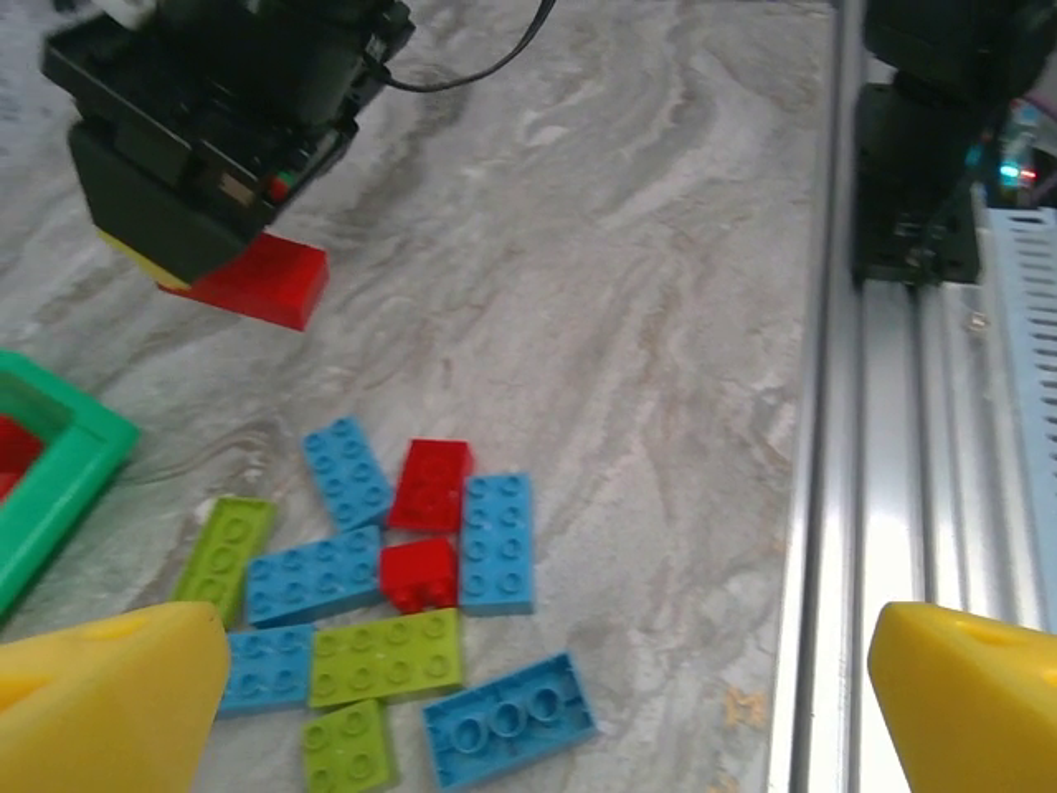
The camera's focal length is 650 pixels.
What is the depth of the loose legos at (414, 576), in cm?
28.2
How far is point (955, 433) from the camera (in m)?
0.325
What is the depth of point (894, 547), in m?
0.295
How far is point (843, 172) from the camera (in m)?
0.447
